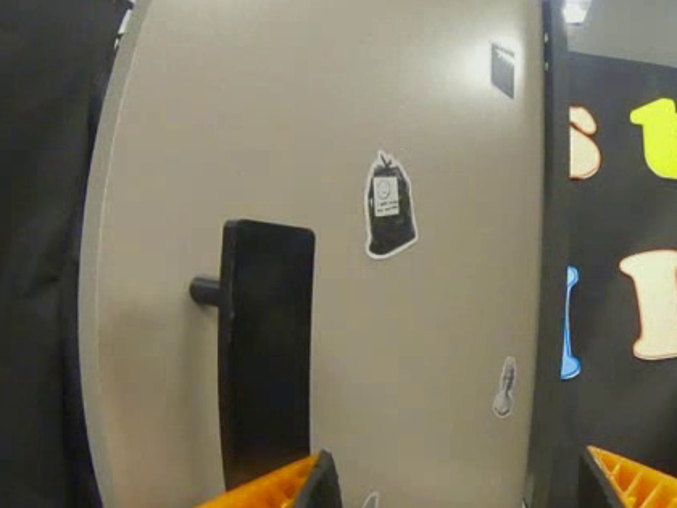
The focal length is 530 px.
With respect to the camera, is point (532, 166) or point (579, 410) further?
point (579, 410)

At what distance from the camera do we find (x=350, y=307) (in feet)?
0.692

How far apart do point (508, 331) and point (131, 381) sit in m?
0.280

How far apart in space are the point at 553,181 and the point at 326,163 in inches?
10.79

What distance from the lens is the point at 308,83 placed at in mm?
189

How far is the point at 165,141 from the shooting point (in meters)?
0.143

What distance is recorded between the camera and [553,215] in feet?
1.310

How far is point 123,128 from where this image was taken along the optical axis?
0.132m

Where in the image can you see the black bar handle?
(265, 344)

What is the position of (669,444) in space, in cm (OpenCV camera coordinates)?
(69.8, 49.8, 89.6)

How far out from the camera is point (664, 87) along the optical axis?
3.761ft

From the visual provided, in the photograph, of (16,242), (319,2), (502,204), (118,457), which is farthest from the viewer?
(16,242)

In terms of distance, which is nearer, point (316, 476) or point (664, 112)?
point (316, 476)

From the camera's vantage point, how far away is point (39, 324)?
3.735 feet

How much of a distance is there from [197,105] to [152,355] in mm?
85

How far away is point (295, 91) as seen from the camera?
0.606 ft

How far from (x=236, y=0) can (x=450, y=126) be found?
0.157 meters

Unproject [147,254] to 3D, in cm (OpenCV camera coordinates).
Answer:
(-5.4, 0.1, 13.9)
